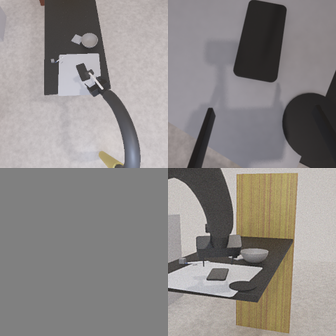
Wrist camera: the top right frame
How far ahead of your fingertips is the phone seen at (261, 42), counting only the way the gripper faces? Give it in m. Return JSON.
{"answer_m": 0.132}
